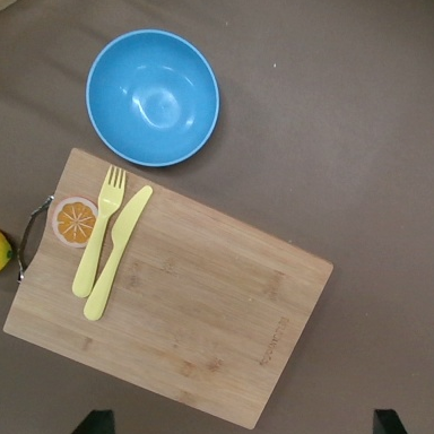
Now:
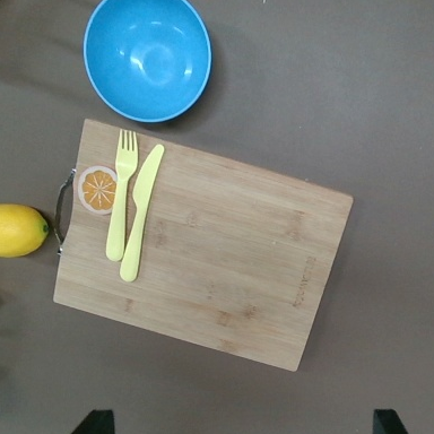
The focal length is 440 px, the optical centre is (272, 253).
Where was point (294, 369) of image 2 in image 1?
[251, 427]
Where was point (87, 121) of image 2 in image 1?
[75, 150]
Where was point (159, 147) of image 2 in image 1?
[148, 188]
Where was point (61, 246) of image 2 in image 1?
[22, 274]
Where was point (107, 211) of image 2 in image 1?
[81, 245]
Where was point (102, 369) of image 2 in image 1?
[45, 408]
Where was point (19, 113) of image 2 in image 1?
[1, 129]
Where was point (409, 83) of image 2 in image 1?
[399, 166]
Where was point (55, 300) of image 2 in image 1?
[5, 329]
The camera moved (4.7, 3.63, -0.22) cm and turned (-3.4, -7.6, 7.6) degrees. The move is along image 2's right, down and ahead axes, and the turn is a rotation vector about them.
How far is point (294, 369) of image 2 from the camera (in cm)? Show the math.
Same point in image 1: (251, 427)
Lens distortion: small
With the camera's turn undone = (251, 427) rotated by (3.4, 7.6, -7.6) degrees = (330, 396)
Disparity in x = 330 - 294 = 36 px
Pixels from centre = 330 - 272 = 58 px
Depth = (focal length * move right - pixels from centre * move ahead) / disparity = (440 * 4.7 - 58 * (-0.22)) / 36 = (2068 - (-12.76)) / 36 = 2080.76 / 36 = 57.8 cm
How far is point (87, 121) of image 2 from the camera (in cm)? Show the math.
Same point in image 1: (75, 150)
Lens distortion: small
With the camera's turn undone = (75, 150) rotated by (3.4, 7.6, -7.6) degrees = (126, 150)
Disparity in x = 126 - 87 = 39 px
Pixels from centre = 126 - 272 = -146 px
Depth = (focal length * move right - pixels from centre * move ahead) / disparity = (440 * 4.7 - (-146) * (-0.22)) / 39 = (2068 - 32.12) / 39 = 2035.88 / 39 = 52.2 cm
